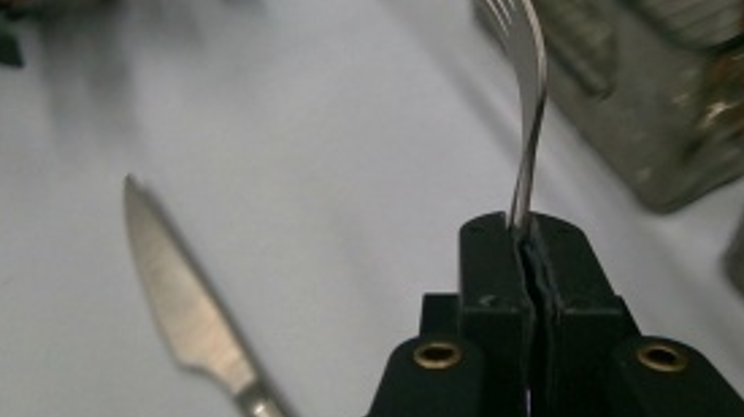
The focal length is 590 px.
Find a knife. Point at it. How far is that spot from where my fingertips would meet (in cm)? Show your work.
Where the fingertips would meet: pixel (503, 251), depth ≈ 11.2 cm
Knife: pixel (193, 318), depth ≈ 21.4 cm
Ahead = object depth - fingertip depth = 21.4 - 11.2 = 10.2 cm
Right of the fingertips ≈ -10.5 cm
Down from the fingertips ≈ 3.1 cm
Total distance = sqrt(ahead^2 + right^2 + down^2) = sqrt(10.2^2 + (-10.5)^2 + 3.1^2) = 15.0 cm
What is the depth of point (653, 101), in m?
0.18
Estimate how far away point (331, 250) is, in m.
0.23
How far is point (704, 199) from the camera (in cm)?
21.7
